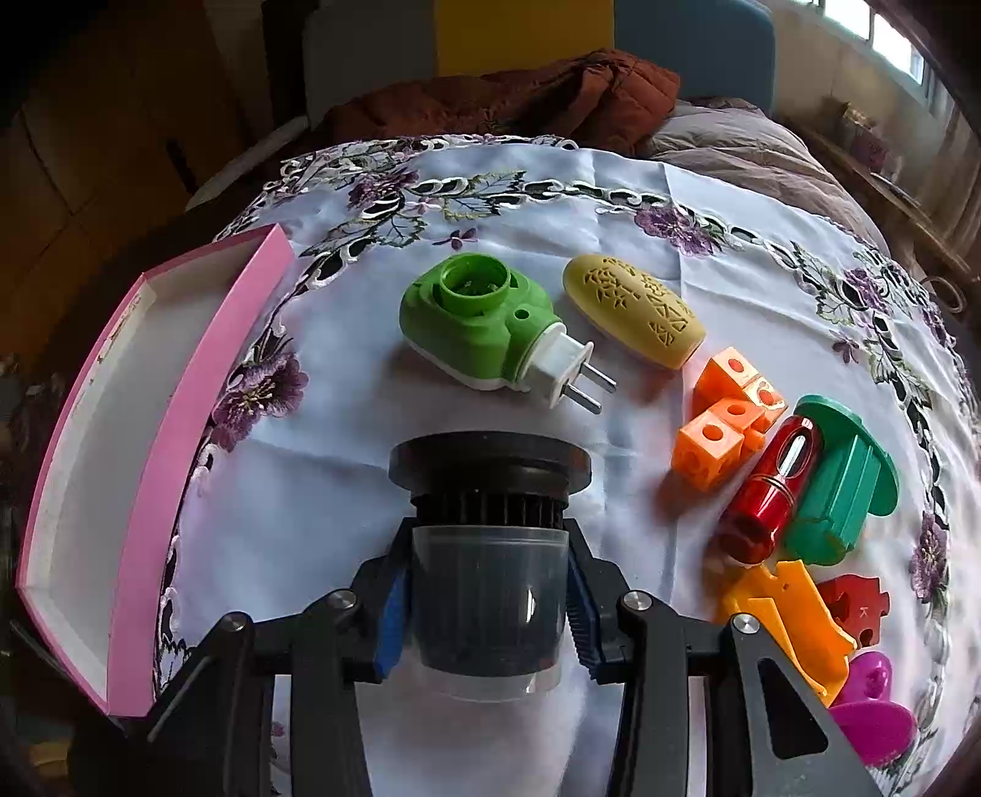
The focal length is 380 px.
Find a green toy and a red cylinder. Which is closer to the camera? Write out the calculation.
Green toy: at (475, 316), depth ≈ 13.3 cm
Red cylinder: at (761, 510), depth ≈ 10.3 cm
Comparison: 10.3 < 13.3
Closer: red cylinder
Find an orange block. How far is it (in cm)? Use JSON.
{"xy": [706, 446], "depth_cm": 11.7}
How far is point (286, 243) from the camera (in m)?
0.206
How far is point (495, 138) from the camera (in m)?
0.307
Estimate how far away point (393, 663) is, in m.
0.069
